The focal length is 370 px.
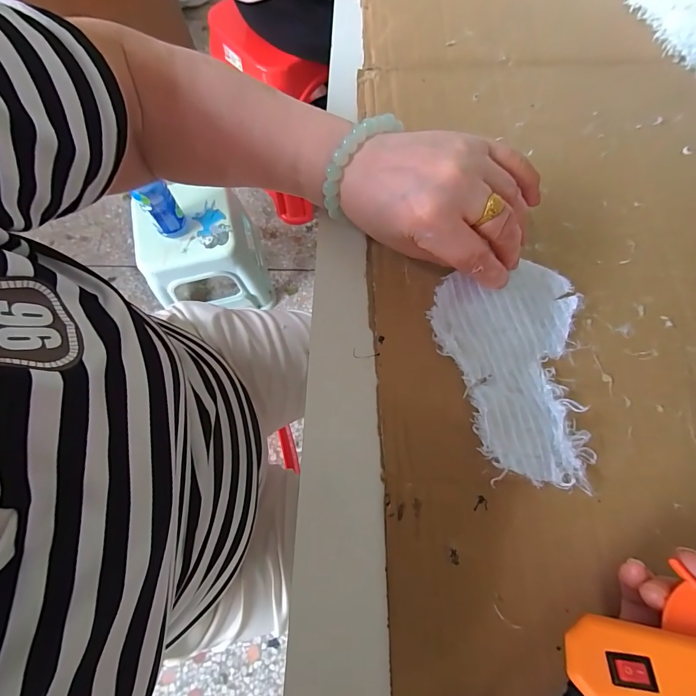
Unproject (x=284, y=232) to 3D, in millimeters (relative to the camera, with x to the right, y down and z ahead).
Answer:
(-208, -377, 1195)

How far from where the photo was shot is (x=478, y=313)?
24.7 centimetres

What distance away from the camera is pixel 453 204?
0.633 ft

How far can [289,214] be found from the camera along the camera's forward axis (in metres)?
1.202

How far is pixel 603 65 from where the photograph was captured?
12.76 inches

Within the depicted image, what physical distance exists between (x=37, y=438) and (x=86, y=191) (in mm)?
164

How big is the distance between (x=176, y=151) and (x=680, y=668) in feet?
1.244

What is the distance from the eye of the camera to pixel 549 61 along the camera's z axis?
1.086ft

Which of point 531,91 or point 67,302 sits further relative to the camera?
point 531,91

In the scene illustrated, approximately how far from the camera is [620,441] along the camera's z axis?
0.735ft

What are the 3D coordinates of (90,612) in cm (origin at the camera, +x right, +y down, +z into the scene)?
(-11.4, 11.8, 16.3)

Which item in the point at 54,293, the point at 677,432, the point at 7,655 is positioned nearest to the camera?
the point at 7,655

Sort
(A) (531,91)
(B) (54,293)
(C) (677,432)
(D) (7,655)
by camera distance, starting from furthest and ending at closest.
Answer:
(A) (531,91), (C) (677,432), (B) (54,293), (D) (7,655)

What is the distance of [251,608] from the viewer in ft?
1.186

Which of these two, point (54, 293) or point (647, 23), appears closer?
point (54, 293)

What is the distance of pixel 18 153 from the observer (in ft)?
0.592

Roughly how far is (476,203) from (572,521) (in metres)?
0.188

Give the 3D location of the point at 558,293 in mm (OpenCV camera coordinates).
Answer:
(144, -37, 249)

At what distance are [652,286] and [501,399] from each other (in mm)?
143

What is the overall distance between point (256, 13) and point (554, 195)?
2.703ft

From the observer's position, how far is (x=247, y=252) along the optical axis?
105.2 centimetres

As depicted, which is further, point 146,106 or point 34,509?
point 146,106

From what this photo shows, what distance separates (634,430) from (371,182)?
222 mm
